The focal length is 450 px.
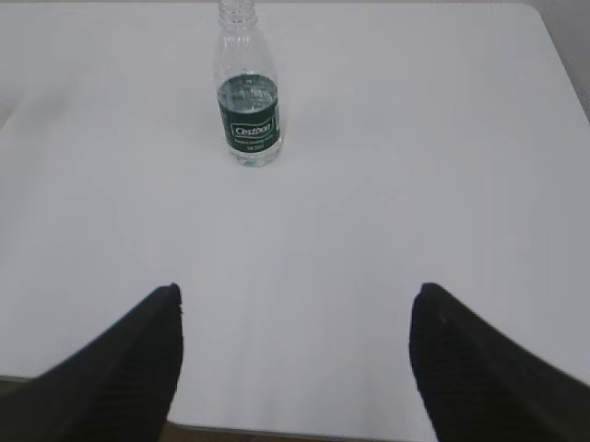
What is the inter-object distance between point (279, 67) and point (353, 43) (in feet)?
0.361

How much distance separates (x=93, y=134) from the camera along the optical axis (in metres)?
0.521

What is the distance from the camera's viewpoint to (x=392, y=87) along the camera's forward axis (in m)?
0.562

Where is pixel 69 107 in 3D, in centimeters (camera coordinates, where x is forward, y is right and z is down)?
(54.9, -27.4, -11.7)

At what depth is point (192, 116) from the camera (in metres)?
0.538

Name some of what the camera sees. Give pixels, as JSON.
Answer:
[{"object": "water", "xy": [247, 90]}]

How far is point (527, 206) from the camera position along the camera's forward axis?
17.69 inches

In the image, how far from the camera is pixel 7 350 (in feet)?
1.220

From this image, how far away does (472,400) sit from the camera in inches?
3.30

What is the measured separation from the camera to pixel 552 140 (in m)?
0.502

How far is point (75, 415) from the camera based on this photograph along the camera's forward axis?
2.57 inches

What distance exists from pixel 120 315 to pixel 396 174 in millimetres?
300

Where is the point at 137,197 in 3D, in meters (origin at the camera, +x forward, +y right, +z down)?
(0.466, -0.164, -0.007)

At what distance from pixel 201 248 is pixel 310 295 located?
0.372ft

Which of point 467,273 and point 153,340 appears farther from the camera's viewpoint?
point 467,273

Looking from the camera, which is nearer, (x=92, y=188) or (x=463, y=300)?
(x=463, y=300)

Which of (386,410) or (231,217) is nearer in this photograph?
(386,410)

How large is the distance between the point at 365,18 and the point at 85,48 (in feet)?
1.280
